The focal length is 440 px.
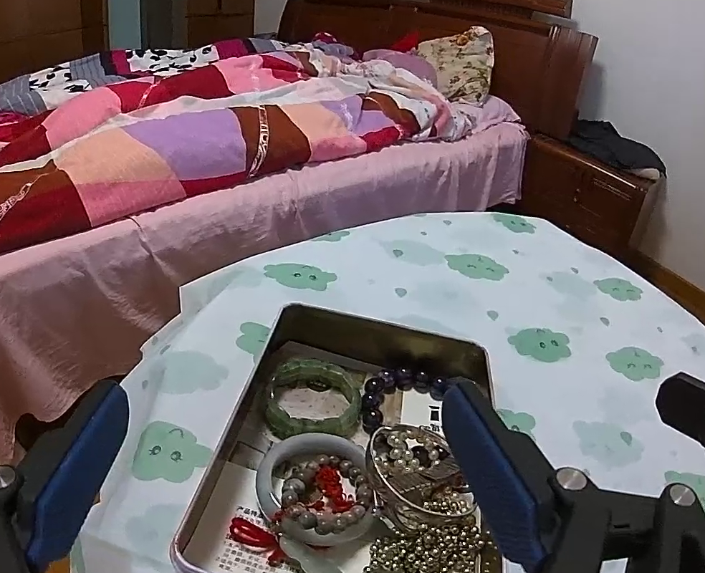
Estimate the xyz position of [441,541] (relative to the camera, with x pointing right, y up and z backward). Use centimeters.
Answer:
(5.2, -13.4, -20.4)

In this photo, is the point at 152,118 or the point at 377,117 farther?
the point at 377,117

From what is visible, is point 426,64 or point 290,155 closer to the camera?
point 290,155

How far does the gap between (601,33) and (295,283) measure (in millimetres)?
1906

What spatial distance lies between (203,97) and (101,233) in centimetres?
55.4

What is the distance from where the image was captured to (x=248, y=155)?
91.9 cm

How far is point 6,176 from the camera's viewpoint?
663 millimetres

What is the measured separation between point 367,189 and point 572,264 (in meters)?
0.687

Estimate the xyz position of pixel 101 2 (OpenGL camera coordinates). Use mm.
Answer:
(-1552, 1848, -2064)

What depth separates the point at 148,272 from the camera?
764mm

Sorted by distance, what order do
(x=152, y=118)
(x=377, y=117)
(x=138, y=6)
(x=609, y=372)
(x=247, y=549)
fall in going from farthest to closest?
(x=138, y=6)
(x=377, y=117)
(x=152, y=118)
(x=609, y=372)
(x=247, y=549)

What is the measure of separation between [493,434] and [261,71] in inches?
54.54

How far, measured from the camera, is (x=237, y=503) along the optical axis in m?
0.216

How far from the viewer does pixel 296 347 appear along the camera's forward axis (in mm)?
324

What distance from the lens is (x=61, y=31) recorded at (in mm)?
2130

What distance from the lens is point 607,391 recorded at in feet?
1.091

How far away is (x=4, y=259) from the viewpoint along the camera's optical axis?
1.936ft

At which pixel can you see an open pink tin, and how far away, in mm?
(422, 340), 306 mm
